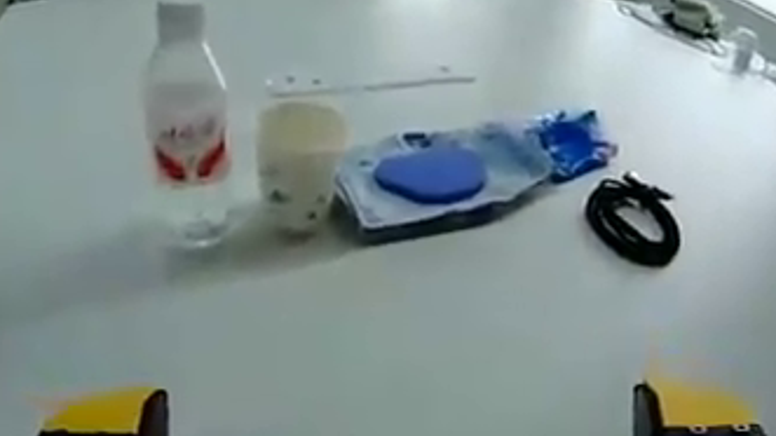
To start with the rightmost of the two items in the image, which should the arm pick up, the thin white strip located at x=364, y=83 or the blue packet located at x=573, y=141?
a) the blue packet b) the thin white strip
a
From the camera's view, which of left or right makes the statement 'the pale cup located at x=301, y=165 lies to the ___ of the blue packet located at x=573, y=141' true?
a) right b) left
b
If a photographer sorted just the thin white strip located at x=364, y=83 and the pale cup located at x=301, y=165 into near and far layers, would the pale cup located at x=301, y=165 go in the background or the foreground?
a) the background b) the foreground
b
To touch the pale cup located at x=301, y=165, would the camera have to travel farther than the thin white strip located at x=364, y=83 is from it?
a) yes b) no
b
